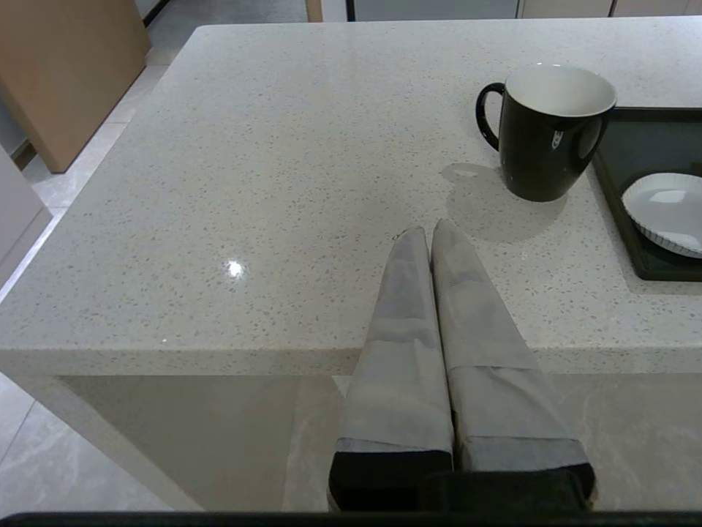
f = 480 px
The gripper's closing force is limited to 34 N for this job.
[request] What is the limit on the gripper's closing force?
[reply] 34 N
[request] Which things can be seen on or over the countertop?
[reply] A mug, a tray, a small white dish and gripper fingers
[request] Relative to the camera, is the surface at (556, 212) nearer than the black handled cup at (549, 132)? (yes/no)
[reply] no
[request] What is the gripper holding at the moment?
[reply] Nothing
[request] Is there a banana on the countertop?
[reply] No, there isn't
